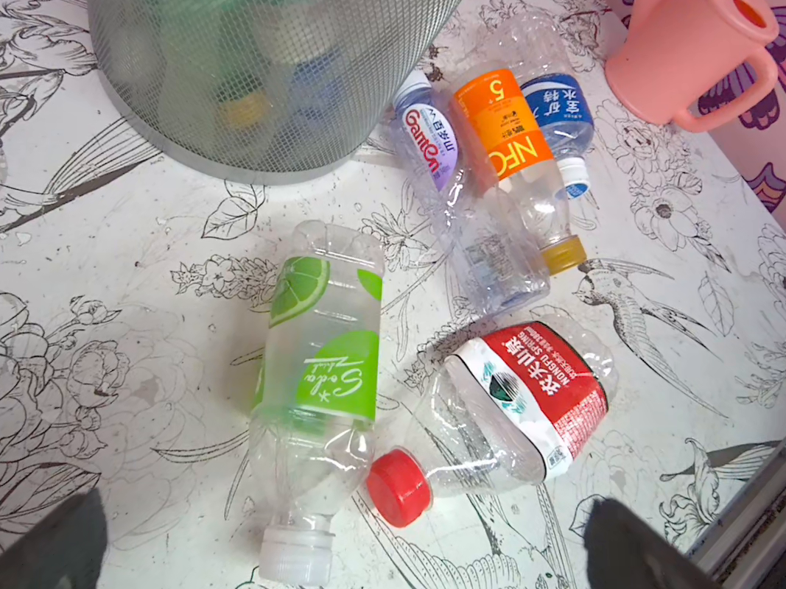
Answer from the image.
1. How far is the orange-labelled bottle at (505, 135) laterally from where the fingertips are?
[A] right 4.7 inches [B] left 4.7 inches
A
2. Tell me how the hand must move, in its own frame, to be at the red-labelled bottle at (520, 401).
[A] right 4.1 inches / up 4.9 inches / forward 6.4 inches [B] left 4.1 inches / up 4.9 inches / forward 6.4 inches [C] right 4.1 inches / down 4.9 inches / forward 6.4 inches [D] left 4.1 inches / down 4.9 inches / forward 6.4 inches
C
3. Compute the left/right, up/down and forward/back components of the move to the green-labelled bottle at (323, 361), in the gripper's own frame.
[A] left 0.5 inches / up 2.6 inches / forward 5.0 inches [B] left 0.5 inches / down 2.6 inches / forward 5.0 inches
B
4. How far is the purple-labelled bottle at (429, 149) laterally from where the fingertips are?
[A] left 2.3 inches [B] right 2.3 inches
B
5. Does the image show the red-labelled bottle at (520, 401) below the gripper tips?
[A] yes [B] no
B
